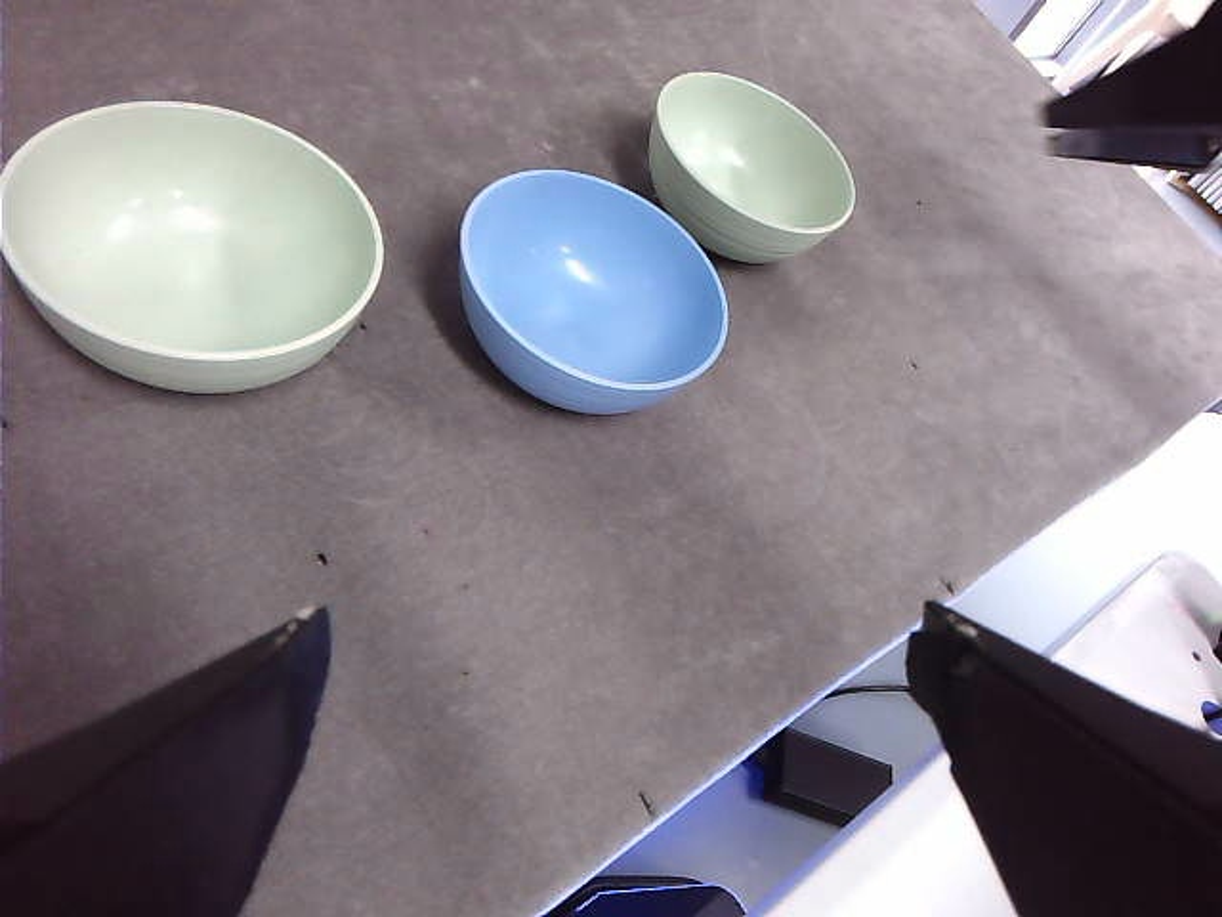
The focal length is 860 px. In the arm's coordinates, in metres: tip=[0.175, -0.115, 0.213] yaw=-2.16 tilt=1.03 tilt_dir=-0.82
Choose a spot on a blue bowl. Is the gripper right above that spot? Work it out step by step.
Blue bowl: pixel (592, 297)
Going straight down, the gripper lands at: (401, 890)
Gap right in the image ≈ 0.057 m
Gap up in the image ≈ 0.295 m
Image right, in the arm's axes = (cos(yaw), sin(yaw)) = (cos(-2.16), sin(-2.16)) = (-0.556, -0.831)
Image up, in the arm's axes = (-sin(yaw), cos(yaw)) = (0.831, -0.556)
Move = gap right · image right + gap up · image up = 0.057 · (-0.556, -0.831) + 0.295 · (0.831, -0.556) = (0.213, -0.211) m
Target = tip + move = (0.175, -0.115) + (0.213, -0.211) = (0.388, -0.326) m
Distance to move = √(0.213² + (-0.211)²) = 0.300 m
Lined up (within 0.02 m)? 0.300 ≥ 0.02, so no
